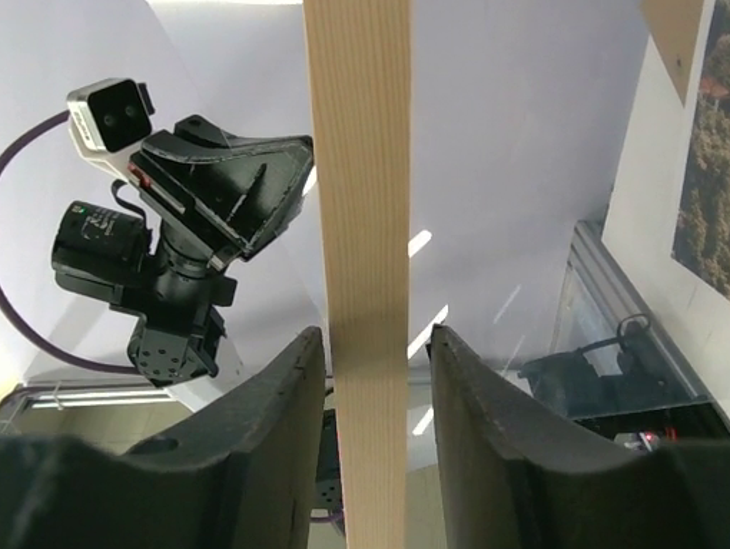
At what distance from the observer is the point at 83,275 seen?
1.379ft

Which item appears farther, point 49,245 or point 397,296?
point 49,245

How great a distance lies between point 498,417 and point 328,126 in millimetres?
59

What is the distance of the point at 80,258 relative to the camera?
413mm

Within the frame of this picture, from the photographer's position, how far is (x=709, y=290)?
20.06 inches

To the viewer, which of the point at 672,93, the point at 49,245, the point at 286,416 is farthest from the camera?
the point at 49,245

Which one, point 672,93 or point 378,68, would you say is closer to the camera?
point 378,68

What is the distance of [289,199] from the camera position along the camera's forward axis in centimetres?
34.6

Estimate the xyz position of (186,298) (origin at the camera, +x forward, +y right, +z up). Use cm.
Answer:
(45.1, -14.2, -1.9)

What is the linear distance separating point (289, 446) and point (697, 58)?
0.58 metres

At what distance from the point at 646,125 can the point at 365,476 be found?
0.60 m

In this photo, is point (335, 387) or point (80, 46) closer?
point (335, 387)

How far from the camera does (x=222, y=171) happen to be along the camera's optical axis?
0.36 metres

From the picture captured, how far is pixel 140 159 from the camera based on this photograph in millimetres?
365

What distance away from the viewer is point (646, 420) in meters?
0.58

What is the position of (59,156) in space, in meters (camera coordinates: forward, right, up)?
(0.728, -0.394, 0.152)

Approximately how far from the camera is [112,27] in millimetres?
640

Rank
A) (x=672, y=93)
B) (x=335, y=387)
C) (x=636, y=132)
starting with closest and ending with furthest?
(x=335, y=387) < (x=672, y=93) < (x=636, y=132)

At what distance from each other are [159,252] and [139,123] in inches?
3.75

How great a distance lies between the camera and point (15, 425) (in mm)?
944

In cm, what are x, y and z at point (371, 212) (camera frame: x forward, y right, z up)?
(11.2, 0.1, 1.2)

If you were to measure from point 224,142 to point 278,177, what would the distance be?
0.06 metres

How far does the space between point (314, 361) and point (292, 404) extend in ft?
0.07
